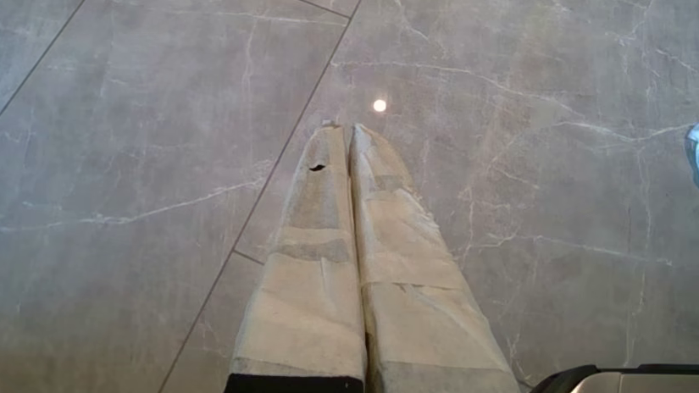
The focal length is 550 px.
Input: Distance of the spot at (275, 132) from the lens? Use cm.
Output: 80.1 cm
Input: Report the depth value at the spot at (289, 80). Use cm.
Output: 83.3 cm
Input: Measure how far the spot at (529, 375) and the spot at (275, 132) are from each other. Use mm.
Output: 465 mm
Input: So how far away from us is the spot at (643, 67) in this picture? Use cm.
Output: 89.5 cm
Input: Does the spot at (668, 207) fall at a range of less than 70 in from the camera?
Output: yes
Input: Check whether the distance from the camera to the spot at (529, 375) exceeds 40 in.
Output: no
